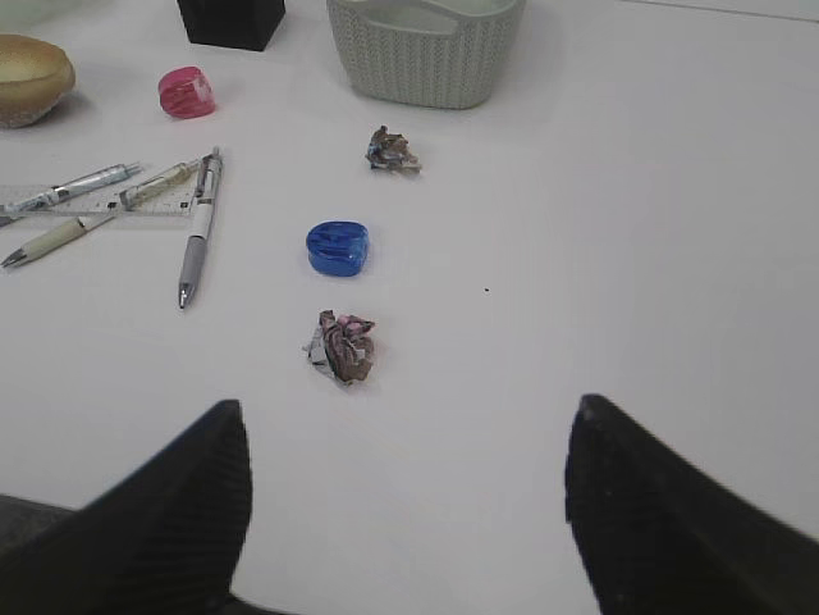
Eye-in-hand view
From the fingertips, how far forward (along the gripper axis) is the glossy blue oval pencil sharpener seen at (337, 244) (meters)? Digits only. 0.295
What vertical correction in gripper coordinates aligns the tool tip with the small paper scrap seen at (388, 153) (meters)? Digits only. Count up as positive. -0.033
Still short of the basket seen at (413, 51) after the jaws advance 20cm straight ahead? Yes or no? Yes.
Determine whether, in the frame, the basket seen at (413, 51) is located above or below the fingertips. Above.
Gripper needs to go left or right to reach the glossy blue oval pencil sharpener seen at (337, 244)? left
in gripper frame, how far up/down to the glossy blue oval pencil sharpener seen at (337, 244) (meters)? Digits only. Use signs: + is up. -0.077
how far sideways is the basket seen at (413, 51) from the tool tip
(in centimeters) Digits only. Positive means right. 1.4
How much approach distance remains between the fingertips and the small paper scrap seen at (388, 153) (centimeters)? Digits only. 36.6
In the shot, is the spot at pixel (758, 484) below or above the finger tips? Below.
